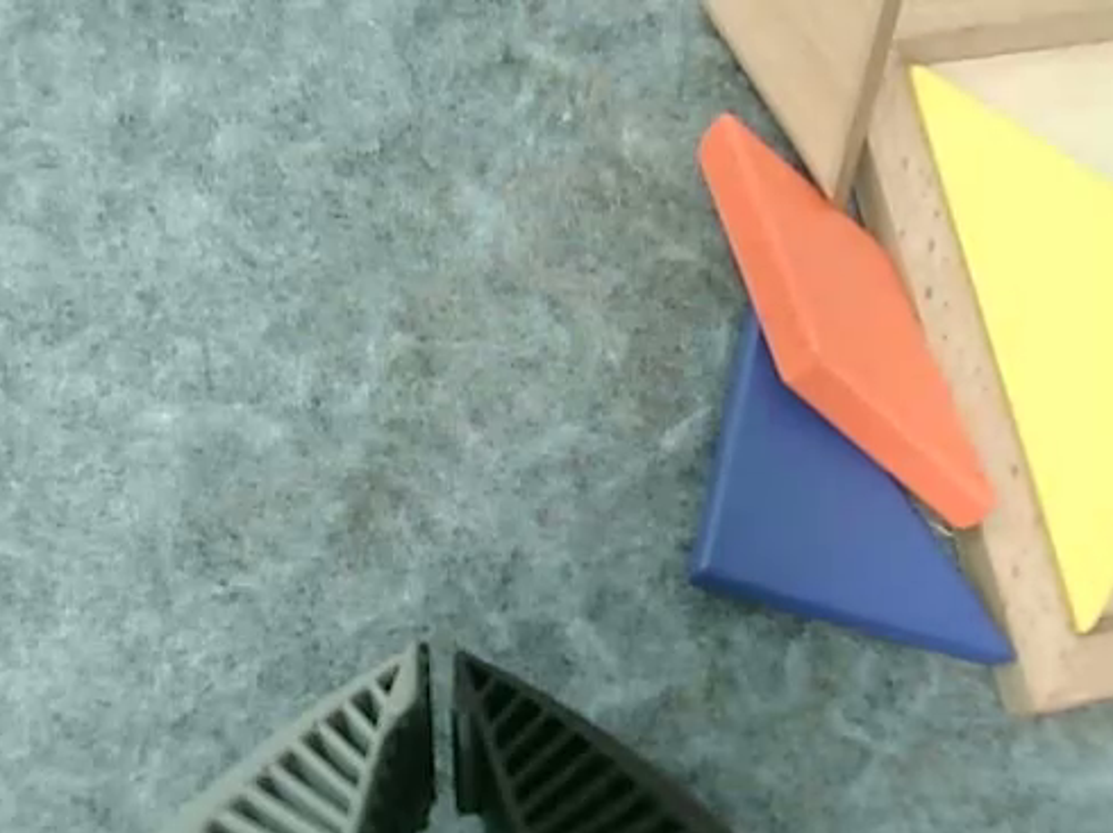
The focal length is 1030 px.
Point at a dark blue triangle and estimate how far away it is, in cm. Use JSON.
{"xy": [823, 523], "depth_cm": 14.1}
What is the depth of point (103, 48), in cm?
15.4
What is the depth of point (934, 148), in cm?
15.5
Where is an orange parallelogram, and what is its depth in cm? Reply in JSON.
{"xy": [841, 318], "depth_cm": 14.3}
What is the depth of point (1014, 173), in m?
0.156
